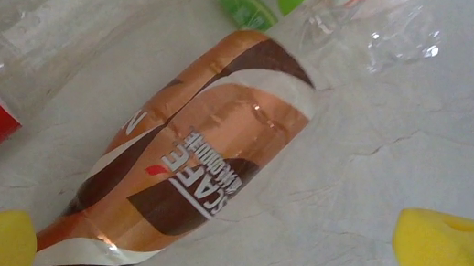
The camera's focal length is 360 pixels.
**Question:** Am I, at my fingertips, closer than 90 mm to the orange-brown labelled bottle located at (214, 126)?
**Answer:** Yes.

